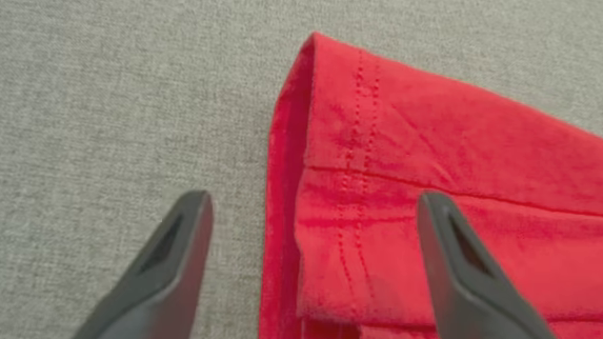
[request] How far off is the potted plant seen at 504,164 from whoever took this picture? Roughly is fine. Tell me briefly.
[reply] No potted plant in view, so I can't say.
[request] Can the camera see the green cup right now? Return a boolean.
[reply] false
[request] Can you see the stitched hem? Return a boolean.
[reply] true
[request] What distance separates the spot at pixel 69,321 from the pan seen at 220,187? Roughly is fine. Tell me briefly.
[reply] This photo doesn't show any pan.
